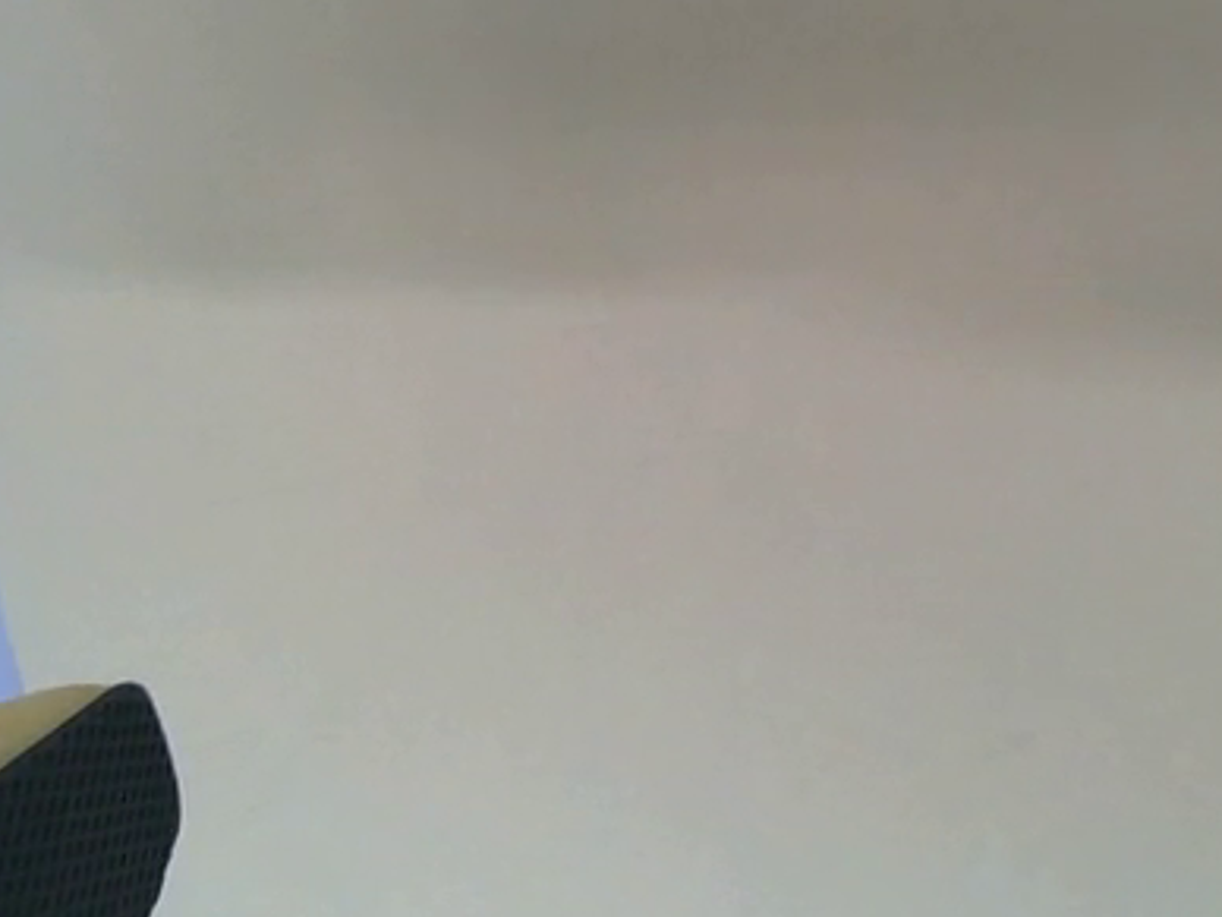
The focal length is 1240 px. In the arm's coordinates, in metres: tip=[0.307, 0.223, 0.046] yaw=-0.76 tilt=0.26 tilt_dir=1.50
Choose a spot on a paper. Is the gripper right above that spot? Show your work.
Paper: at (792, 464)
Where the gripper would land: (823, 525)
Offset right in the picture ~ -0.003 m
Offset up in the picture ~ 0.006 m
Picture right, in the arm's axes = (cos(yaw), sin(yaw)) = (cos(-0.76), sin(-0.76)) = (0.725, -0.689)
Picture up, in the arm's axes = (-sin(yaw), cos(yaw)) = (0.689, 0.725)
Move = offset right * picture right + offset up * picture up = -0.003 * (0.725, -0.689) + 0.006 * (0.689, 0.725) = (0.002, 0.006) m
Target = tip + move = (0.307, 0.223) + (0.002, 0.006) = (0.309, 0.229) m
Length of the move = sqrt(0.002**2 + 0.006**2) = 0.006 m
Lined up (within 0.02 m)? 0.006 < 0.02, so yes
